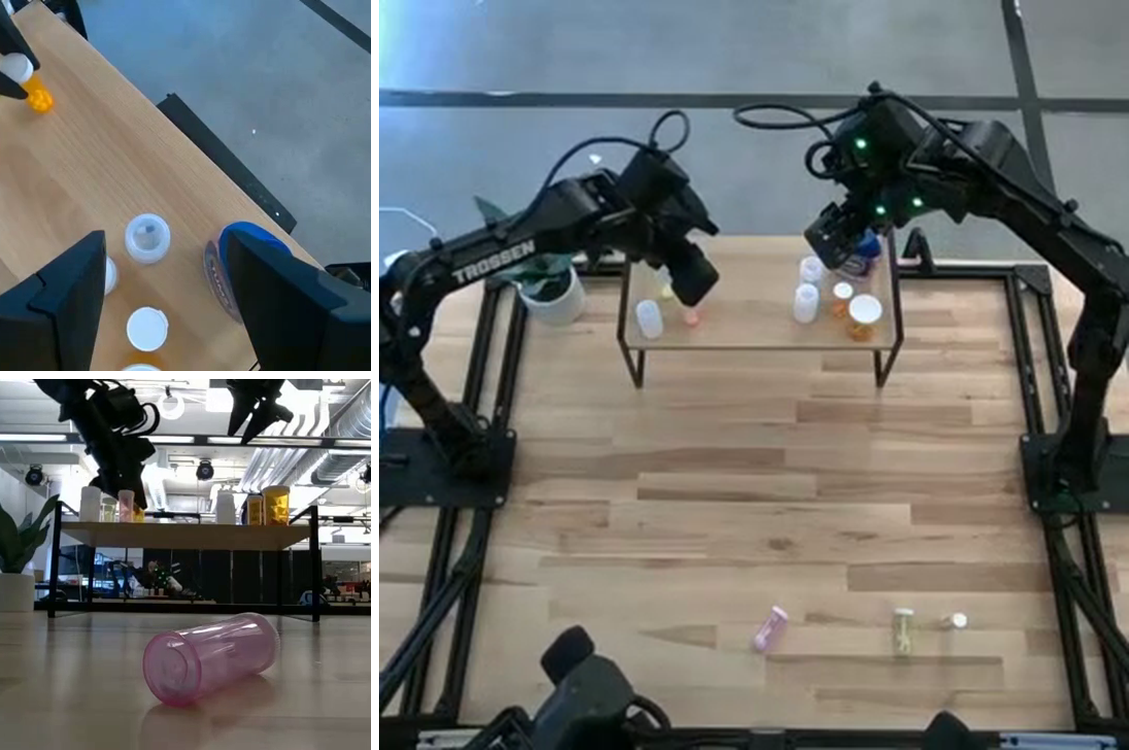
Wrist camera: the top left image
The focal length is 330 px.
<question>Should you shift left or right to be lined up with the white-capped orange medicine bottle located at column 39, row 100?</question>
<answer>I'm going with left.</answer>
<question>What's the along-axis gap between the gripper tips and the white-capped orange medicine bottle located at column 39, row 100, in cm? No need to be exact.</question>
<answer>23cm more.</answer>
